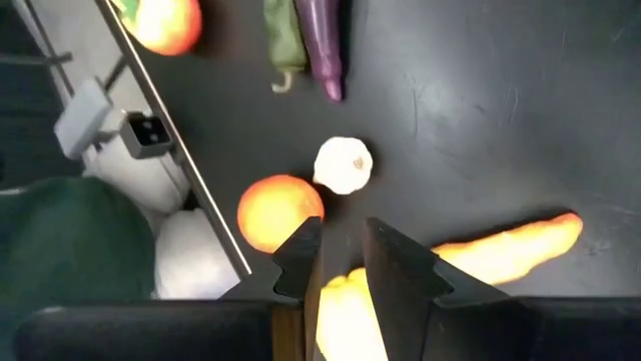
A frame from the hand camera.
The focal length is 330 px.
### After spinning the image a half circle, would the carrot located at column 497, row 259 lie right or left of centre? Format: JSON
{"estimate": "left"}

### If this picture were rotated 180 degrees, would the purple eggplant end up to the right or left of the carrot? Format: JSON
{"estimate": "right"}

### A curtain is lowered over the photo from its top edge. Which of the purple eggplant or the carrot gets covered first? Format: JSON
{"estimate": "the purple eggplant"}

